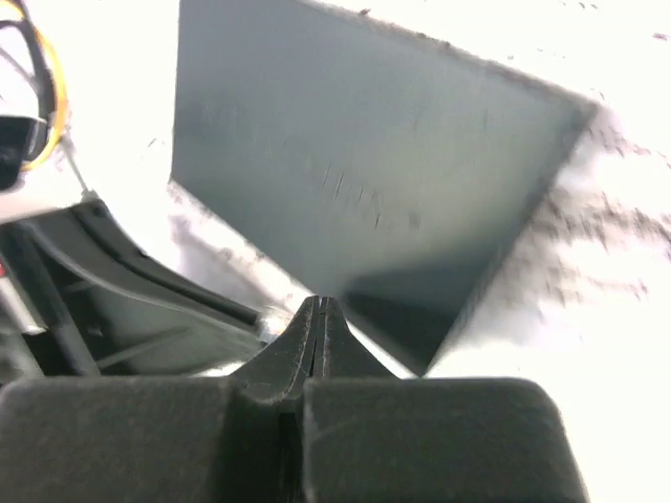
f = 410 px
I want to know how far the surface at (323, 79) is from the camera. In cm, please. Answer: The depth is 13.1 centimeters.
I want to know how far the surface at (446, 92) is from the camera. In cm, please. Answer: The depth is 10.7 centimeters.
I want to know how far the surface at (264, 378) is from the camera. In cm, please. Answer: The depth is 7.8 centimeters.
